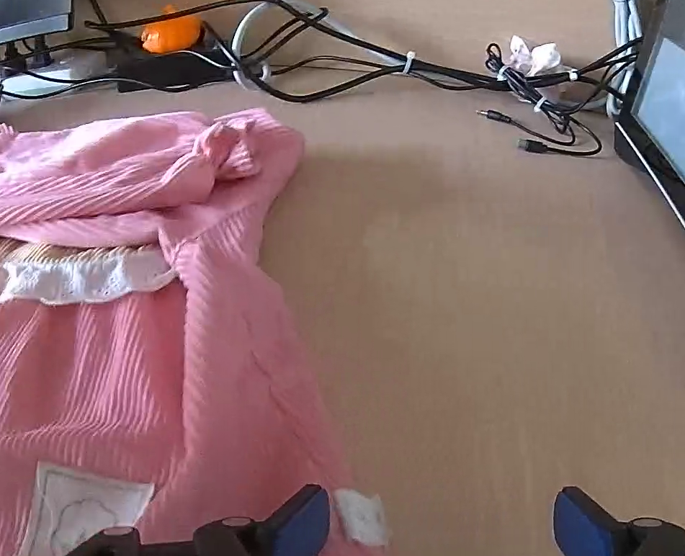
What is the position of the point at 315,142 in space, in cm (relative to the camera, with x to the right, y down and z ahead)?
(-2.4, -10.7, 42.1)

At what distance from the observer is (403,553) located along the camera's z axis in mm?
179

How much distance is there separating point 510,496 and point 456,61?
0.45 meters

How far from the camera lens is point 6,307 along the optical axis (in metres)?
0.25

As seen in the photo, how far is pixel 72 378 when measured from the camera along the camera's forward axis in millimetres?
225

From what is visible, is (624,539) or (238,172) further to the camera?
(238,172)

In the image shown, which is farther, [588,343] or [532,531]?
[588,343]

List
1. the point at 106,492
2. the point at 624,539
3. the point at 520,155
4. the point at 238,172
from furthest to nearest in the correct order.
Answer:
the point at 520,155, the point at 238,172, the point at 106,492, the point at 624,539

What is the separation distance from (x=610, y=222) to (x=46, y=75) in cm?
57.7

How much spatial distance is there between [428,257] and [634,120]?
264 mm

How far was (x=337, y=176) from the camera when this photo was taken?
0.38 meters

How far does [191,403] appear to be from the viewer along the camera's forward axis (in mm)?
195

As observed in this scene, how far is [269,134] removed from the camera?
1.139 feet

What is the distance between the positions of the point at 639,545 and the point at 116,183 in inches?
11.68

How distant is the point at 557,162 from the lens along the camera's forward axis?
41.9cm

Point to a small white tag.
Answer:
(365, 517)

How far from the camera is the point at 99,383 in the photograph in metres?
0.22

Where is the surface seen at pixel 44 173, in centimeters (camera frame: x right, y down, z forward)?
(-19.5, -7.5, 31.0)
